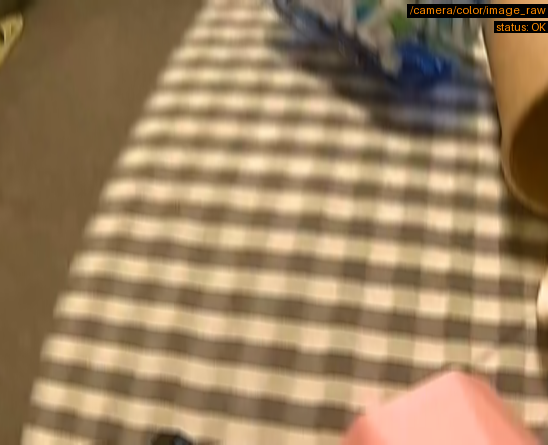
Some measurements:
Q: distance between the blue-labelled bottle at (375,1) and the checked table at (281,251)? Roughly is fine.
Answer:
109 mm.
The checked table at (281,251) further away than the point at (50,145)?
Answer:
No.
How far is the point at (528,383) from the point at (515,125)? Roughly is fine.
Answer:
89 mm.
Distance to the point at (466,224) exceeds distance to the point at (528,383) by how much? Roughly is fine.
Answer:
39 mm.
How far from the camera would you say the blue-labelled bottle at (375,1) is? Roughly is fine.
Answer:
203 mm.
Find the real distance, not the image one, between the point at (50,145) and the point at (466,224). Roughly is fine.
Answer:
992 mm.
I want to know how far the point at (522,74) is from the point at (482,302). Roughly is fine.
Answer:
84 mm.
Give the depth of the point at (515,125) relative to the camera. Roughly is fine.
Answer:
158 mm.
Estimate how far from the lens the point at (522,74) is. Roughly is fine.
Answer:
162 mm.
